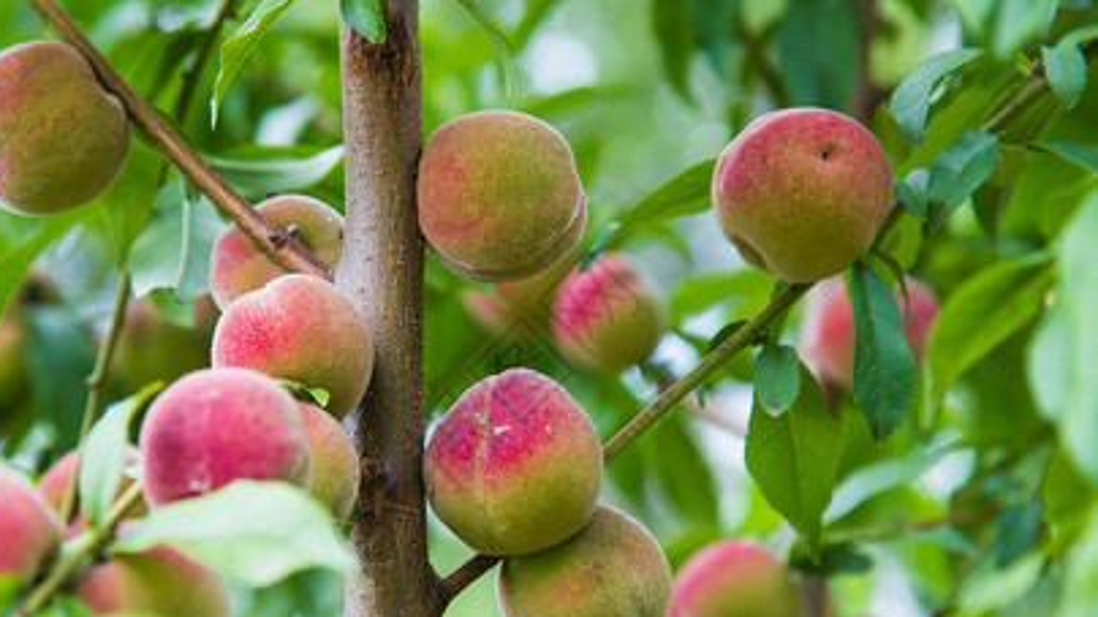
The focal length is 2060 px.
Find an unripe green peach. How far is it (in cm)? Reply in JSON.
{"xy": [515, 466], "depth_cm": 65.0}
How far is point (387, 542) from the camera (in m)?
0.64
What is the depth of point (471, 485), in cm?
64.4
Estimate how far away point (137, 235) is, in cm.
80.2
